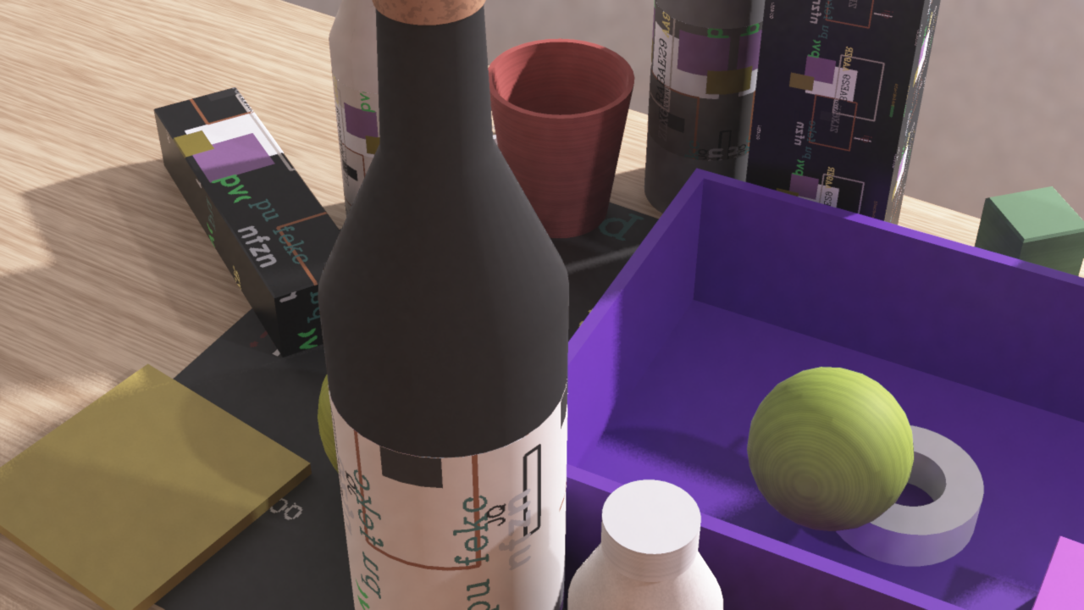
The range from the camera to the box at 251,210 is 29 inches.
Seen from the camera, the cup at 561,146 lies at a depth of 29 inches.
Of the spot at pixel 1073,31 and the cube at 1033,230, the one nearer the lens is the cube at 1033,230.
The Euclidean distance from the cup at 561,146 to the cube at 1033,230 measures 9 inches.
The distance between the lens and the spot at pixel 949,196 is 47 inches.
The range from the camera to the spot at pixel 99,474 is 26 inches.
